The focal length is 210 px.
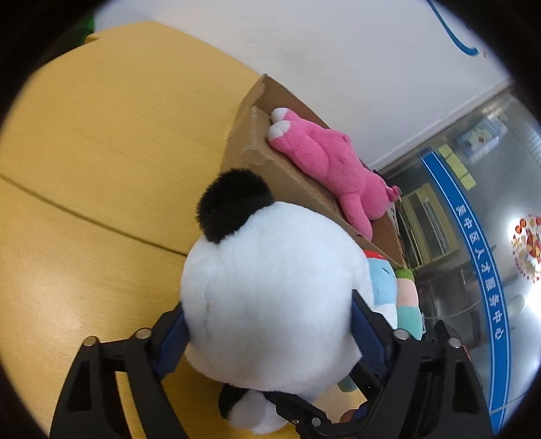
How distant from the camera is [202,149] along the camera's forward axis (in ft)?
0.771

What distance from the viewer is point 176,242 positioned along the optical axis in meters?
0.166

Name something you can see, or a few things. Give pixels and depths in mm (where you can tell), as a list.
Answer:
- black fluffy ear (233,203)
- pink plush toy (335,162): 361 mm
- yellow tabletop (85,142)

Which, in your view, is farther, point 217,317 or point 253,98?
point 253,98

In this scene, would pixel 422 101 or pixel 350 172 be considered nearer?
pixel 350 172

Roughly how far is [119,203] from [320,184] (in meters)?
0.369

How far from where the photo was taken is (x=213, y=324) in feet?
0.275

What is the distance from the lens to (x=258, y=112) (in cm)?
38.5

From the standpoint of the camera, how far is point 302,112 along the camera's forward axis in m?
0.418

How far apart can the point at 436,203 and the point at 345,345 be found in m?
1.081

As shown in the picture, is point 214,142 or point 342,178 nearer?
point 214,142

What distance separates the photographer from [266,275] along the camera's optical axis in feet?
0.279

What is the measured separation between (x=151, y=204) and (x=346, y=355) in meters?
0.188

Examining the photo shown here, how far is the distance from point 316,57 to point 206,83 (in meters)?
0.518

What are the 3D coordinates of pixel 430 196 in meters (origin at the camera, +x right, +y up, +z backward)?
(0.819, 0.187, -0.828)

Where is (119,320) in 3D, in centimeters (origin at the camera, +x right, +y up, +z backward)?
(-10.7, -6.2, -10.7)

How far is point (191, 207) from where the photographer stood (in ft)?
0.633

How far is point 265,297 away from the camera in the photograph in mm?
82
